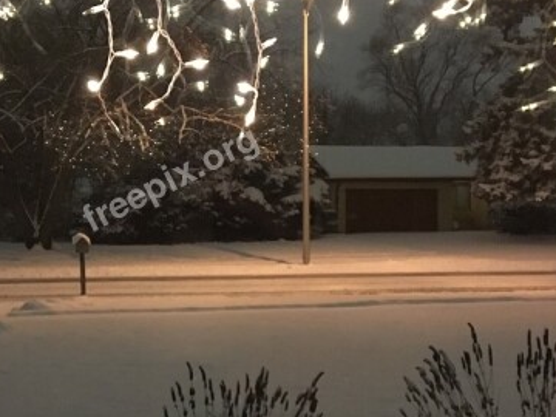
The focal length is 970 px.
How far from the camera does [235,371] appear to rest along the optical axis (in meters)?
2.49

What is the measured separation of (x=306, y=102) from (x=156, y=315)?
2.21 feet

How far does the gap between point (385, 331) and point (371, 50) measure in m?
0.71

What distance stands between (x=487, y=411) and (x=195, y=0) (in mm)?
1258

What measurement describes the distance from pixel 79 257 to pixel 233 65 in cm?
61

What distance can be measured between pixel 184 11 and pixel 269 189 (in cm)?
47

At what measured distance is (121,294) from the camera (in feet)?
8.05

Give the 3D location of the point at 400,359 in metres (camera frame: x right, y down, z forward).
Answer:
(0.31, 0.39, 2.49)

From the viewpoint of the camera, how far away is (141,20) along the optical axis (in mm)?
2284

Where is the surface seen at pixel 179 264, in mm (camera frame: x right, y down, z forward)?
(-249, 143, 2433)

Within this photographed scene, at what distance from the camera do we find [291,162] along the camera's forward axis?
2355 mm

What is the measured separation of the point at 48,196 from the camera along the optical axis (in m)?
2.34

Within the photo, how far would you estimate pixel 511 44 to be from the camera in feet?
7.78

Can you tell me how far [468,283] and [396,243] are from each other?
0.23 meters

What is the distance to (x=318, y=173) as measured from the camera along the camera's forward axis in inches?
93.1

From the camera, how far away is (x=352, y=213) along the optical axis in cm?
239

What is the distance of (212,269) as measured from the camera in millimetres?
2448

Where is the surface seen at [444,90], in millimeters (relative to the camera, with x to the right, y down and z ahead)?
(401, -286, 2394)
